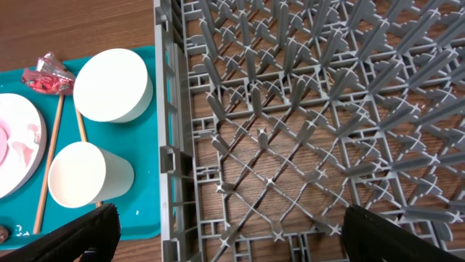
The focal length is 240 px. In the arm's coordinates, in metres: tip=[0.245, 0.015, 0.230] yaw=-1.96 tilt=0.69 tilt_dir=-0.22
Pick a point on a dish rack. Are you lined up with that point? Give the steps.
Dish rack: at (290, 109)
Going straight down, the gripper lands at: (254, 198)
Offset right in the image: about 0.054 m
Offset up in the image: about 0.124 m
Image right, in the arm's axes = (cos(yaw), sin(yaw)) = (cos(-1.96), sin(-1.96)) = (-0.379, -0.925)
Image up, in the arm's axes = (-sin(yaw), cos(yaw)) = (0.925, -0.379)
Move = offset right * image right + offset up * image up = 0.054 * (-0.379, -0.925) + 0.124 * (0.925, -0.379) = (0.094, -0.097) m
Goal = tip + move = (0.245, 0.015) + (0.094, -0.097) = (0.339, -0.082) m
Length of the move = sqrt(0.094^2 + (-0.097)^2) = 0.135 m
Lined up (within 0.02 m)? 0.135 >= 0.02, so no
